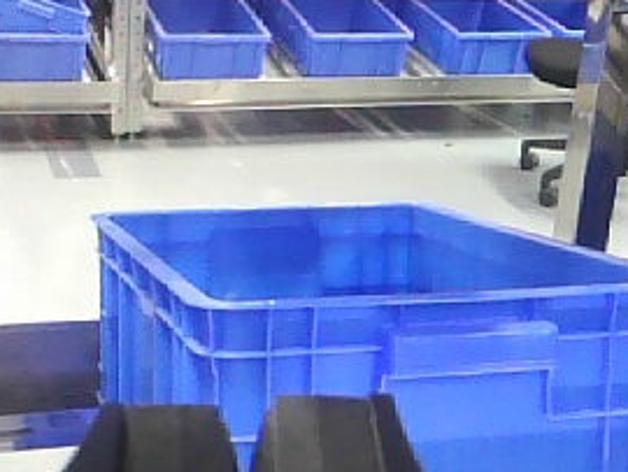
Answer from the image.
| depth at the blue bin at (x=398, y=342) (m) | 0.66 |
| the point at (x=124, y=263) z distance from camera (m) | 0.85 |
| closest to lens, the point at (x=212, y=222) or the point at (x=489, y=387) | point at (x=489, y=387) |
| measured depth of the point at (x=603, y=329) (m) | 0.70 |
